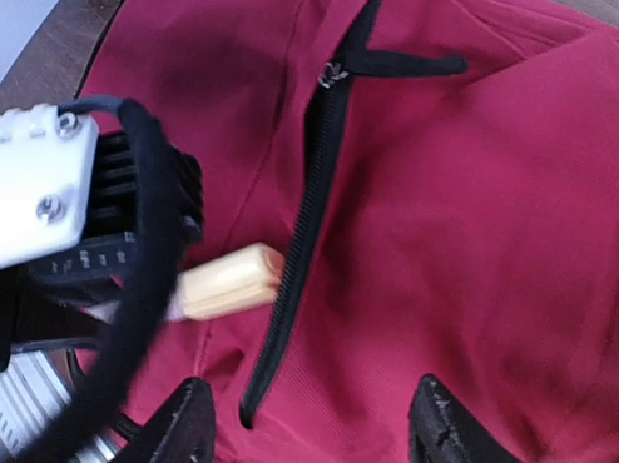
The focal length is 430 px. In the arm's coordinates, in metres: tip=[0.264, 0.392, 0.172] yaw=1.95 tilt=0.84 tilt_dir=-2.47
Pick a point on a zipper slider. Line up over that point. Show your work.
Zipper slider: pixel (335, 73)
Spot straight below the gripper: (361, 371)
Offset right in the picture ≈ 0.005 m (measured parallel to the ground, though from here the point appears left of the landing spot)
Offset up in the picture ≈ 0.104 m
Picture right, in the arm's axes = (cos(yaw), sin(yaw)) = (cos(1.95), sin(1.95)) = (-0.370, 0.929)
Picture up, in the arm's axes = (-sin(yaw), cos(yaw)) = (-0.929, -0.370)
Move = offset right × picture right + offset up × picture up = 0.005 × (-0.370, 0.929) + 0.104 × (-0.929, -0.370) = (-0.098, -0.034) m
Target = tip + move = (0.264, 0.392) + (-0.098, -0.034) = (0.166, 0.358) m
Distance to move = √((-0.098)² + (-0.034)²) = 0.104 m
Lined up to begin with (within 0.02 m)? 0.104 ≥ 0.02, so no
